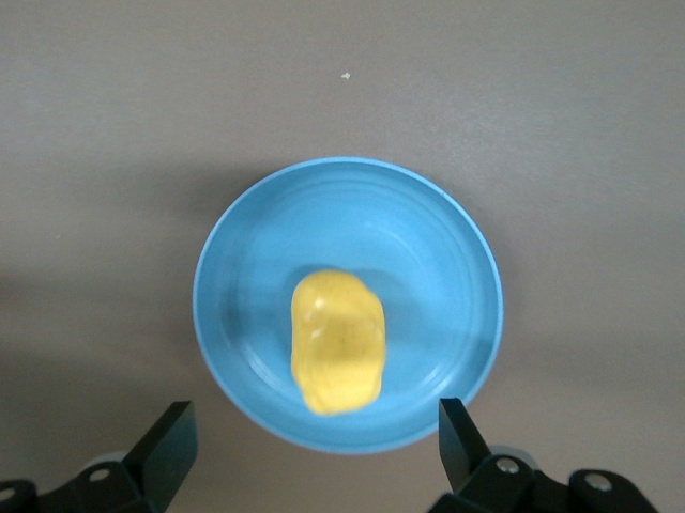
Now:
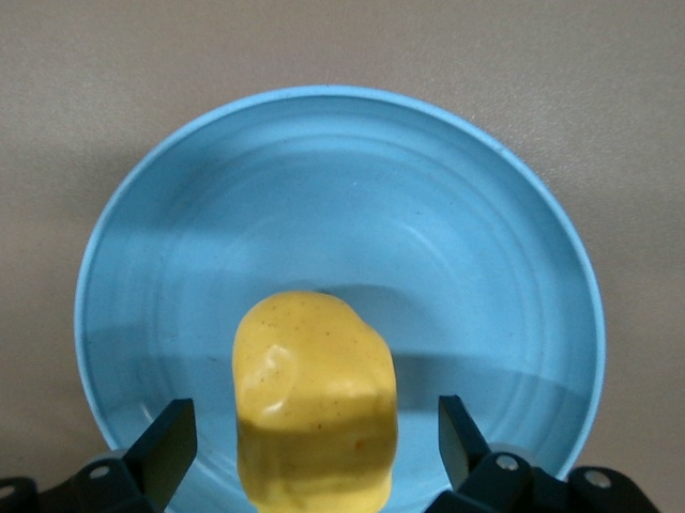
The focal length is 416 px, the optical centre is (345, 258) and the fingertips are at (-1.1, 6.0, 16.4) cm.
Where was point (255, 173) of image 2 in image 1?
[302, 200]
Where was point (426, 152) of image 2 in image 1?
[403, 191]
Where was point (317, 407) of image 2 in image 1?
[342, 331]
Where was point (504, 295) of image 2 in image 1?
[450, 276]
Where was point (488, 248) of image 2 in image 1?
[440, 248]
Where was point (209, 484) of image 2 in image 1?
[263, 395]
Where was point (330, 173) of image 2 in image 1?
[346, 201]
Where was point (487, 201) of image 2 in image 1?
[439, 221]
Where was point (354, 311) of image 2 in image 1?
[360, 283]
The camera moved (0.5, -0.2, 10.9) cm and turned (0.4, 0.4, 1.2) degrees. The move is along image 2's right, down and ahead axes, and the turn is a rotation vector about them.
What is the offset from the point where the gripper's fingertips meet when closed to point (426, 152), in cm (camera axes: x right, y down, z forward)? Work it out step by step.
Match in image 1: (403, 191)
Lens distortion: small
Without the rotation = (403, 191) rotated by (-0.4, -0.4, -1.2) degrees = (399, 193)
Disparity in y = 193 - 152 = 41 px
Pixels from centre = 193 - 258 = -65 px
Depth = (focal length * move down - pixels from centre * move ahead) / disparity = (416 * (-0.2) - (-65) * 10.9) / 41 = (-83.2 - (-708.5)) / 41 = 625.3 / 41 = 15.3 cm
Right of the camera = (x - centre x) * depth / focal length = (426 - 345) * 15.3 / 416 = 3.0 cm
Down from the camera = (y - centre y) * depth / focal length = (152 - 258) * 15.3 / 416 = -3.9 cm
Offset = (right, down, depth) - fingertips = (3.0, -3.9, 15.3) - (-1.1, 6.0, 16.4) = (4.1, -9.9, -1.1) cm
Is that point where the fingertips would close? no
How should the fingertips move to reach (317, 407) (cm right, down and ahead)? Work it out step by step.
Match in image 1: (342, 331)
Lens distortion: small
Without the rotation = (342, 331) rotated by (-0.4, -0.4, -1.2) degrees = (341, 334)
Disparity in y = 334 - 407 = -73 px
Pixels from centre = 334 - 258 = 76 px
Depth = (focal length * move down - pixels from centre * move ahead) / disparity = (416 * (-0.2) - 76 * 10.9) / (-73) = (-83.2 - 828.4) / (-73) = -911.6 / (-73) = 12.5 cm
Right of the camera = (x - centre x) * depth / focal length = (317 - 345) * 12.5 / 416 = -0.8 cm
Down from the camera = (y - centre y) * depth / focal length = (407 - 258) * 12.5 / 416 = 4.5 cm
Offset = (right, down, depth) - fingertips = (-0.8, 4.5, 12.5) - (-1.1, 6.0, 16.4) = (0.3, -1.5, -3.9) cm
Is that point where the fingertips would close? no
